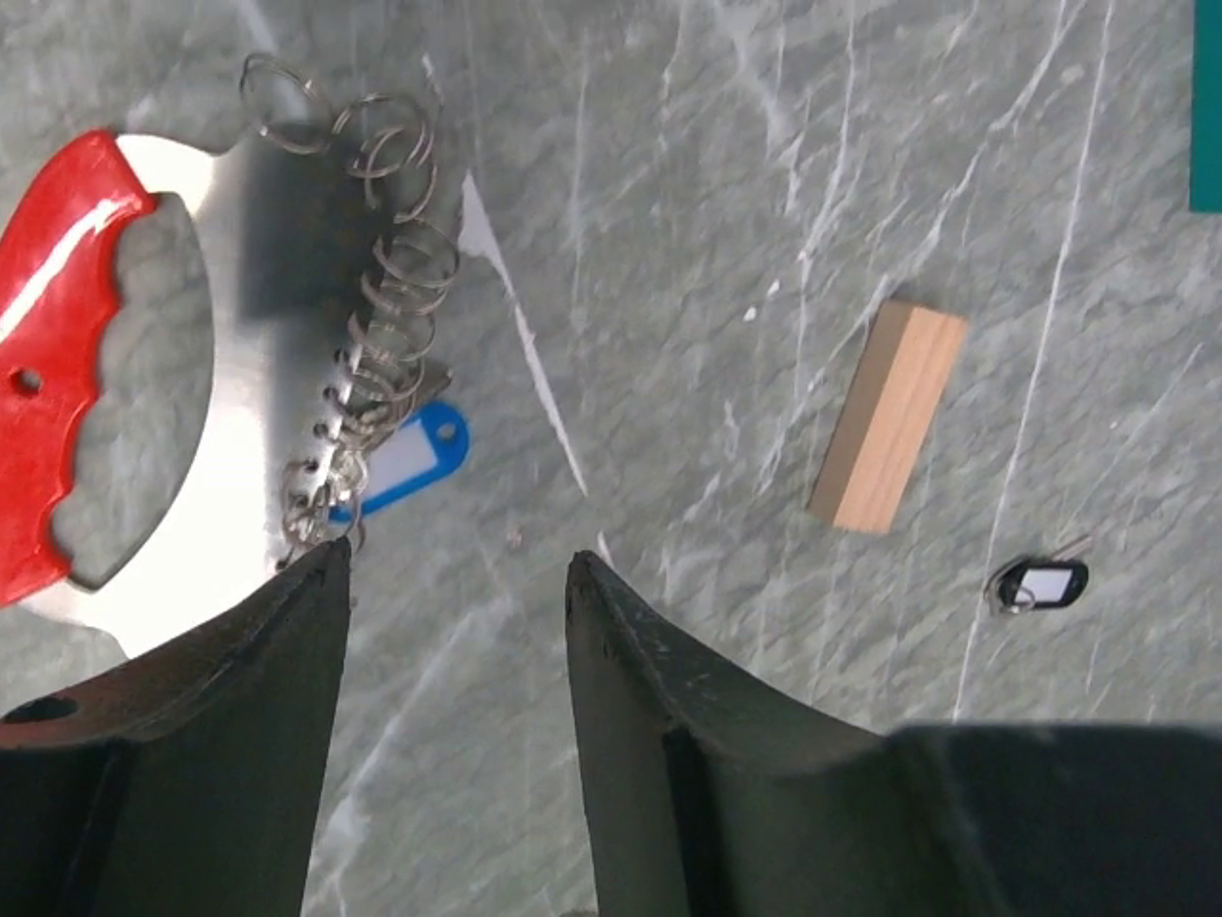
Do you think the tan wooden block at [917, 335] is narrow enough for the gripper fingers if they open to 60 millimeters?
A) No B) Yes
Answer: B)
In the image, should the tan wooden block at [917, 335] move up or down to reach the teal block at [1221, 170]?
A) down B) up
Answer: B)
Relative position in the image: is the tan wooden block at [917, 335] right or left of the teal block at [1221, 170]?
A) left B) right
Answer: A)
